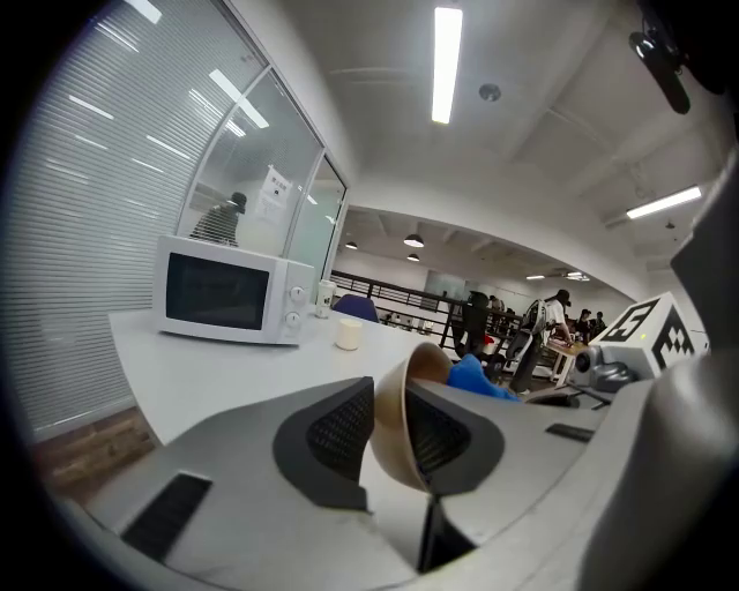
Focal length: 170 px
Q: If I'm looking through this camera, how far away is the surface at (416,390)? [m]
A: 0.09 metres
Q: Depth reading at the tan wooden bowl near (398,398)? [m]
A: 0.10 metres
Q: Tell me: the surface at (356,342) or the surface at (267,201), which is nearer the camera?
A: the surface at (356,342)
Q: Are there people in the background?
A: Yes, several people can be seen in the background.
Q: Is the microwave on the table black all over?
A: No, the microwave has a white body, with only its door window being dark.
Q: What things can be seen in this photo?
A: Microwave, white table, tan bowl or cup, cream cup, blue object, gripper, marker cube, glass partition, people, ceiling lights.
Q: At what distance from the camera does the surface at (281,151) appear? [m]
A: 1.10 metres
